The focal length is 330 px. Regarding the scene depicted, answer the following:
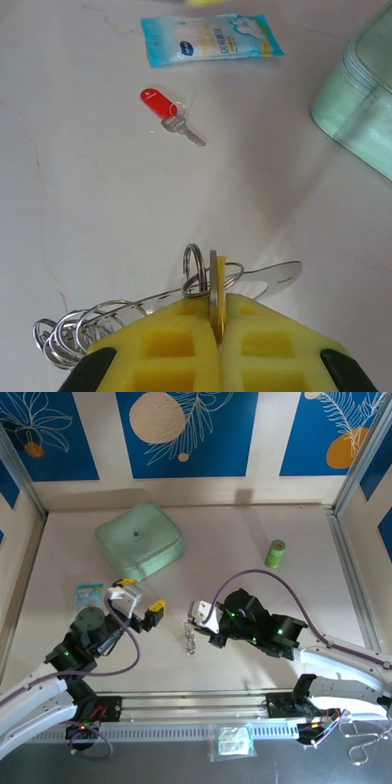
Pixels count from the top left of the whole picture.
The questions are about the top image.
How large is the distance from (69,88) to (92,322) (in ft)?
0.790

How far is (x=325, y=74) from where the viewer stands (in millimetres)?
446

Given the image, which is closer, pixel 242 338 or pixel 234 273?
pixel 242 338

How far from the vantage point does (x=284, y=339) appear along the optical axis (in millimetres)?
70

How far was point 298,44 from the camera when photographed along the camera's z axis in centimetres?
46.9

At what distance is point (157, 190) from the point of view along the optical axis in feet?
1.031

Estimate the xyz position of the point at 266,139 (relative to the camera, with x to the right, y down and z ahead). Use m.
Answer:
(0.081, -0.064, 0.369)

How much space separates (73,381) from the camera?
0.055m

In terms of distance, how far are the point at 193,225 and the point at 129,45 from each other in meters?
0.245

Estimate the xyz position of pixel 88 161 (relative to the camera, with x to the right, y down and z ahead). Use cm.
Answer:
(-10.1, -3.2, 31.7)

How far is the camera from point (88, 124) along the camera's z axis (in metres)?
0.338

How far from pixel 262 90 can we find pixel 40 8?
0.290 m

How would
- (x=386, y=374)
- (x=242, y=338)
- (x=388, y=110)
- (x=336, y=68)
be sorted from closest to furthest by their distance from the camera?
(x=242, y=338) → (x=386, y=374) → (x=388, y=110) → (x=336, y=68)

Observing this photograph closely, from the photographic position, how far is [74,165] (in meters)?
0.312

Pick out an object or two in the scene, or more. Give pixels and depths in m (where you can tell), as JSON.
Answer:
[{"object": "keyring", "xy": [199, 271]}, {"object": "red key", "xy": [166, 110], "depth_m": 0.362}]

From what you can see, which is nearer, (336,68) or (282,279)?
(282,279)

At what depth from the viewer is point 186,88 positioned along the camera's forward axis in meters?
0.385

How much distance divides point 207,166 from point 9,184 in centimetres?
18.0
